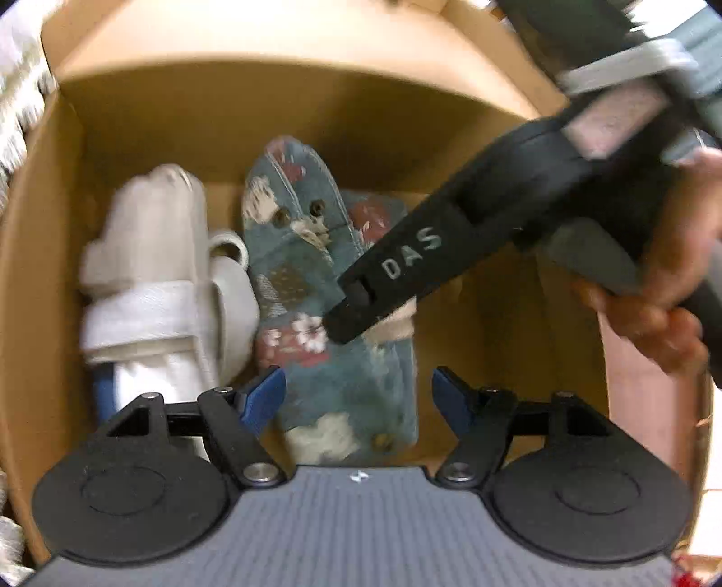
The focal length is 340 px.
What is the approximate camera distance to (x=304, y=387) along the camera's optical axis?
6.57 inches

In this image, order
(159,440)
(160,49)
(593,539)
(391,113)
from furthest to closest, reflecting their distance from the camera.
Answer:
(391,113)
(160,49)
(159,440)
(593,539)

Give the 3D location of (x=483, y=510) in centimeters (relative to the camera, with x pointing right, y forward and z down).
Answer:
(2.2, 4.9, 3.9)

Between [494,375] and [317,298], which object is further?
[494,375]

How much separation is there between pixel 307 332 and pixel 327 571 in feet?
0.457

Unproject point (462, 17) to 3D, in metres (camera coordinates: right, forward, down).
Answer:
(0.108, 0.260, -0.300)

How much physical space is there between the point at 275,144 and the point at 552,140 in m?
0.158

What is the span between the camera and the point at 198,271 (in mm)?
161

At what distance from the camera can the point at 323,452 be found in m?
0.161

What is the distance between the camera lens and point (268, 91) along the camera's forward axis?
17.0 cm

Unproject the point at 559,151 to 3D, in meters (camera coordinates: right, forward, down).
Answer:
(0.054, 0.075, -0.040)

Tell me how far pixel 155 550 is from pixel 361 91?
23.0 centimetres

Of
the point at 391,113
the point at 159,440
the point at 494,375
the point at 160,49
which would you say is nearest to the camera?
the point at 159,440

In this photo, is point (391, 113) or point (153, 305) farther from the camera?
point (391, 113)

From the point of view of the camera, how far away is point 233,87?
0.159 meters

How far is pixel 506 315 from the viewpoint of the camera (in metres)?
0.261

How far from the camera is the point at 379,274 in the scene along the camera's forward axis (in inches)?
4.77

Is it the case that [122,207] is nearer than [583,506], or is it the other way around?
[583,506]

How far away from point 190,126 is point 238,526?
0.711 ft

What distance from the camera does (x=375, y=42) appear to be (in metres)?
0.187

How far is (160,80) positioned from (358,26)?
147mm

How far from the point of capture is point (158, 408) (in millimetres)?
82

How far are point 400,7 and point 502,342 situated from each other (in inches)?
13.37
